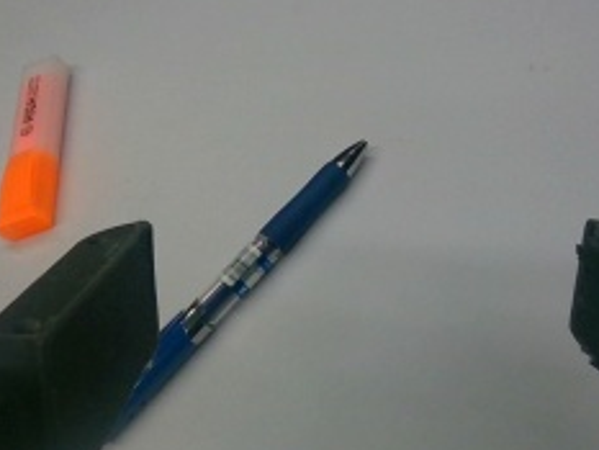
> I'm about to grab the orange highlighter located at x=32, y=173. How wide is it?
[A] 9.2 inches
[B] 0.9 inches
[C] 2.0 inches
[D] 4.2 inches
B
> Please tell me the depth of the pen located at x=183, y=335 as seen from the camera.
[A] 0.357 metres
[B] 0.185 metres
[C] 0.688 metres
B
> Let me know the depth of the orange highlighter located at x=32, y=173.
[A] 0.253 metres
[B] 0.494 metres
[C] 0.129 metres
A
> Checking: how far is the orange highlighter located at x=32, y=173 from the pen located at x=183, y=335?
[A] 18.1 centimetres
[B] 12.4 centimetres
B
